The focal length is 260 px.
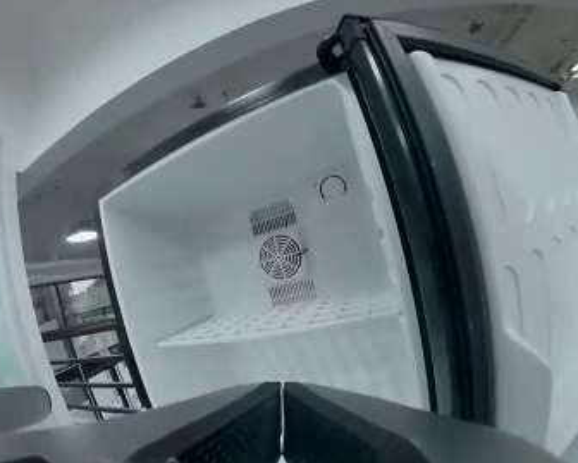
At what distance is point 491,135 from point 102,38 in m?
2.043

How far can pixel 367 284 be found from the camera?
40.1cm

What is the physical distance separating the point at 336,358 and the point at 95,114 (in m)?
1.646

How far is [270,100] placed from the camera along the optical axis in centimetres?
23.9

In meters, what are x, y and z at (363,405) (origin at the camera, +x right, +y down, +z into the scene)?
(0.026, 0.059, 0.076)

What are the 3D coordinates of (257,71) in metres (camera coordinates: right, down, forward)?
(-0.332, -1.729, 2.588)

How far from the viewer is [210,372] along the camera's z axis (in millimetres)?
425

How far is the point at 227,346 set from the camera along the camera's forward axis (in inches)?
19.13

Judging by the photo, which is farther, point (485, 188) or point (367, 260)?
point (367, 260)

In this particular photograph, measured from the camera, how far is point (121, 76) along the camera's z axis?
1.148 m

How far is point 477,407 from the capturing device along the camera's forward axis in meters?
0.143

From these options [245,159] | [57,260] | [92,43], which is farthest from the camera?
[57,260]

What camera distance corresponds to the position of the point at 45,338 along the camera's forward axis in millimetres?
1253

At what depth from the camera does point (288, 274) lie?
1.454ft

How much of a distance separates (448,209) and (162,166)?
0.961ft

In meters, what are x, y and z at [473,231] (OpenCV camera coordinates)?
(0.128, -0.002, 0.160)

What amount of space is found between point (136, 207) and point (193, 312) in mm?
210

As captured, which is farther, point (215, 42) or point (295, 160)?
point (215, 42)

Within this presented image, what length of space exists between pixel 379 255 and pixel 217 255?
11.79 inches

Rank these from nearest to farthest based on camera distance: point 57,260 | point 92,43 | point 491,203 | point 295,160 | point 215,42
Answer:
point 491,203 < point 295,160 < point 215,42 < point 92,43 < point 57,260

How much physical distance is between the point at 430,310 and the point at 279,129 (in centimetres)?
22.6

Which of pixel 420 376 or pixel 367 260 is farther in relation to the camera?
pixel 367 260

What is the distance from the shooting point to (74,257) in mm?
3512
